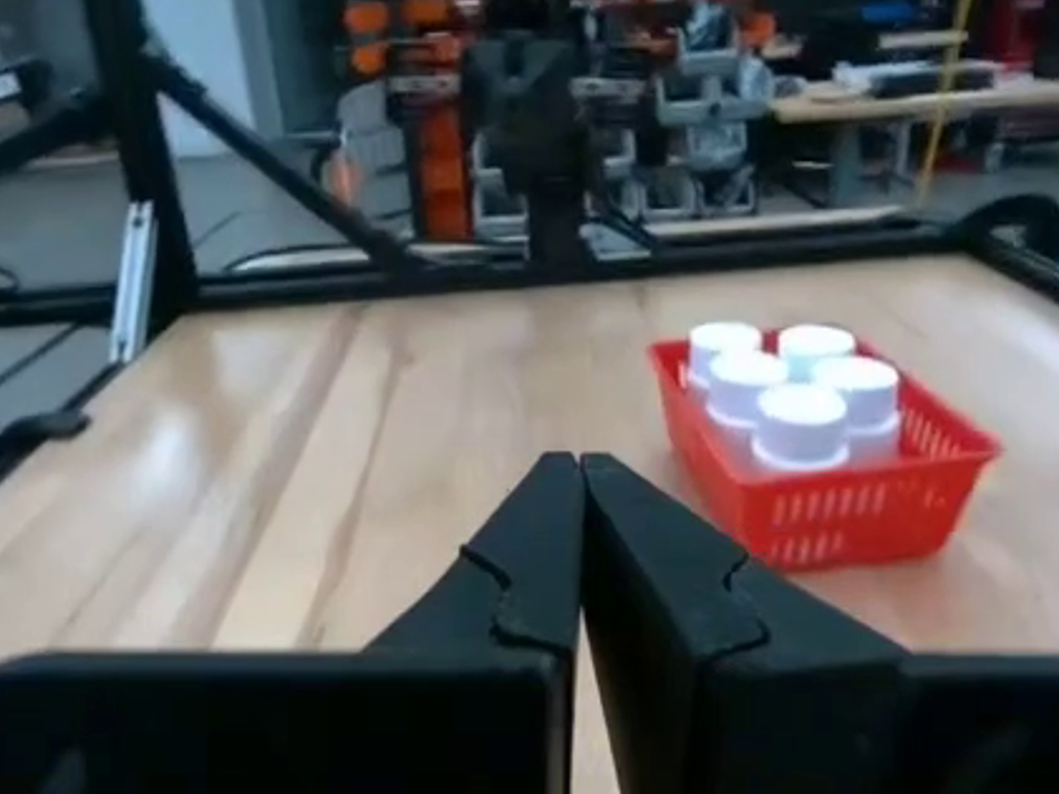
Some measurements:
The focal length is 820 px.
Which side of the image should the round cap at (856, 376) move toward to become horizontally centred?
left
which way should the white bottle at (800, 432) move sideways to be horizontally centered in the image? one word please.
left
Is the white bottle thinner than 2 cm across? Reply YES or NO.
NO
